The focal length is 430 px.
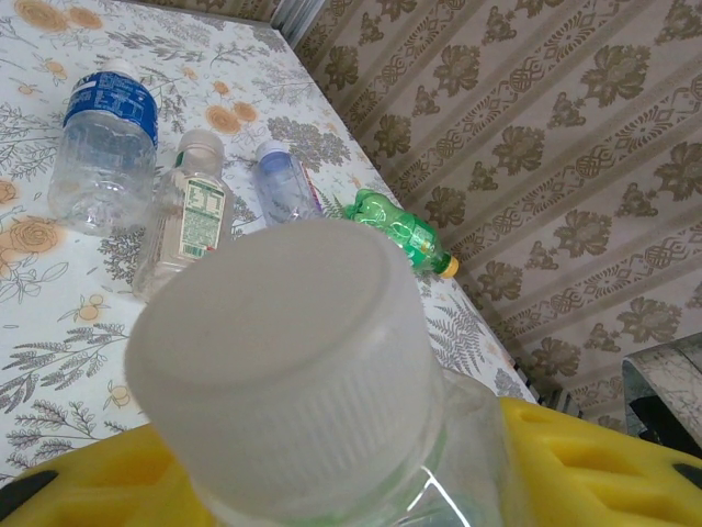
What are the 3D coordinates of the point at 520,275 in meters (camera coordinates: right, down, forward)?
(0.243, 0.016, 0.626)

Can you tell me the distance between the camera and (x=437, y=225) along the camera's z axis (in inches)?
26.66

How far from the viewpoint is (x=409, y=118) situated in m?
0.646

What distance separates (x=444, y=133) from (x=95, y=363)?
525 millimetres

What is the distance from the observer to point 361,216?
0.490 m

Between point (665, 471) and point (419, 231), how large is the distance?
0.444 meters

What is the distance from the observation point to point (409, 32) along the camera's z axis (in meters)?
0.605

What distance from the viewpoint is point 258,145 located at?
0.493 m

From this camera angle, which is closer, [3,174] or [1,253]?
[1,253]

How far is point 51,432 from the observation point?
9.81 inches

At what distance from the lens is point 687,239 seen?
49.9 cm

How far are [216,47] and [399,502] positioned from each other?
59.6cm

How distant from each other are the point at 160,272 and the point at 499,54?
0.495 meters

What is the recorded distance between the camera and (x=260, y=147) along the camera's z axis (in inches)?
17.52

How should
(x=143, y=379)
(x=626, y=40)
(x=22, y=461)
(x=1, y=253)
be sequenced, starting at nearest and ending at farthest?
1. (x=143, y=379)
2. (x=22, y=461)
3. (x=1, y=253)
4. (x=626, y=40)

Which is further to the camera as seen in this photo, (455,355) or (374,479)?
(455,355)

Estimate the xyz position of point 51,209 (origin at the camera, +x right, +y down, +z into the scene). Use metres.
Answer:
(-0.218, -0.040, 0.304)
